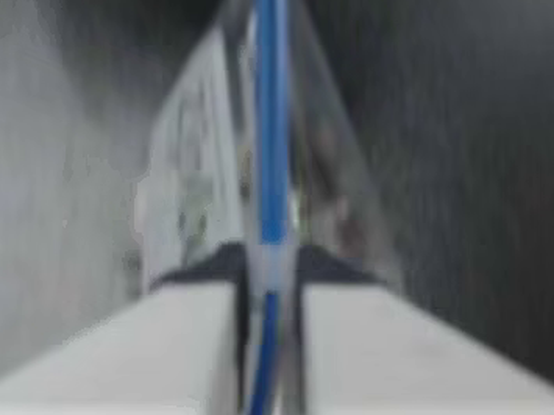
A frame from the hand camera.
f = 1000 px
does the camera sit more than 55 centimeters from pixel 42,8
no

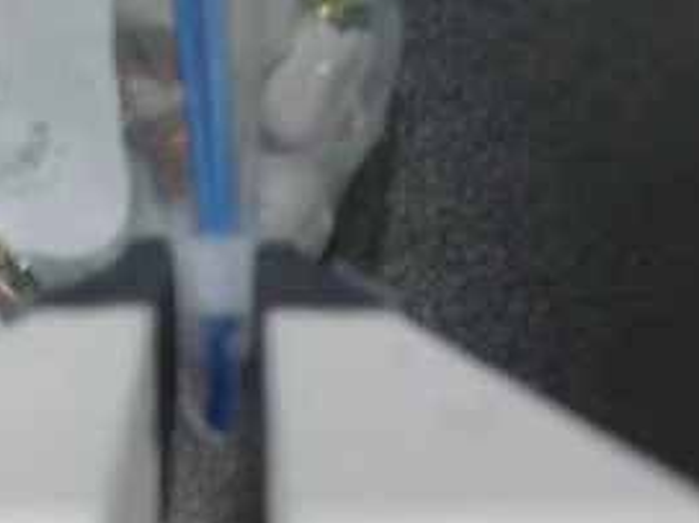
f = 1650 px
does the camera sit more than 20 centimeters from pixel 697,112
yes

